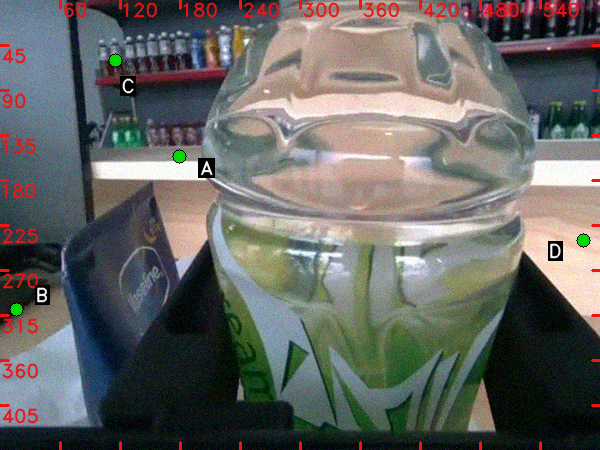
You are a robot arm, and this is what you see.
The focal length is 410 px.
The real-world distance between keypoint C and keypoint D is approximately 179 centimeters.
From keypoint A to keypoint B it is 27 centimeters.
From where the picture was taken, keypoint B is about 50 centimeters away.
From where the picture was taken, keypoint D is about 37 centimeters away.
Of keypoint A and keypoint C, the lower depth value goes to keypoint A.
